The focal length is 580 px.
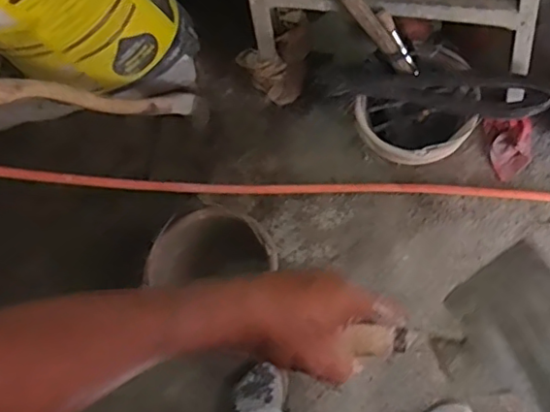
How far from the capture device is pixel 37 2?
3.396 feet

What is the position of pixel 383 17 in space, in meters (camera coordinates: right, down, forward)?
(0.208, -0.363, 1.088)

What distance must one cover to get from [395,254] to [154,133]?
0.625 m

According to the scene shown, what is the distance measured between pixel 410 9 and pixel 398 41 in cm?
6.7

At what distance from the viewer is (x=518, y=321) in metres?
0.446

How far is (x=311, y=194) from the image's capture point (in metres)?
1.373

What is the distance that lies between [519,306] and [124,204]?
3.902 feet

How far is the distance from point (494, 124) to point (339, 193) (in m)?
0.390

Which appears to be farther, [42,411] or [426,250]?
[426,250]

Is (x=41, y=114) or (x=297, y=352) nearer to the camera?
(x=297, y=352)

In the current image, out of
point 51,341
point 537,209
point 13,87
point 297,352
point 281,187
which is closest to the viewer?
point 51,341

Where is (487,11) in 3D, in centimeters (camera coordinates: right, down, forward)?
(39.7, -36.9, 102.6)

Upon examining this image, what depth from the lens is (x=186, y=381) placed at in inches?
54.42

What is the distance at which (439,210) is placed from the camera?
1.282 m

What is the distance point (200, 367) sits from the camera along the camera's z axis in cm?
139.1

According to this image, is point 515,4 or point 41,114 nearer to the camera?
point 515,4

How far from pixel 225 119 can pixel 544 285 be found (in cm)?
115.1

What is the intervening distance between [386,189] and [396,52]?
33.8cm

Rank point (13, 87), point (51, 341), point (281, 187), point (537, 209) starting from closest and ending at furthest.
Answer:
1. point (51, 341)
2. point (13, 87)
3. point (537, 209)
4. point (281, 187)

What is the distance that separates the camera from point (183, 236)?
126.5cm

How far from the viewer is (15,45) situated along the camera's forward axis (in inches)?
43.03

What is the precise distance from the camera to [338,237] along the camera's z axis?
1337 mm

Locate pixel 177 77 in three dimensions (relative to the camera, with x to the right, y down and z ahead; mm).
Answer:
(-215, -303, 1429)
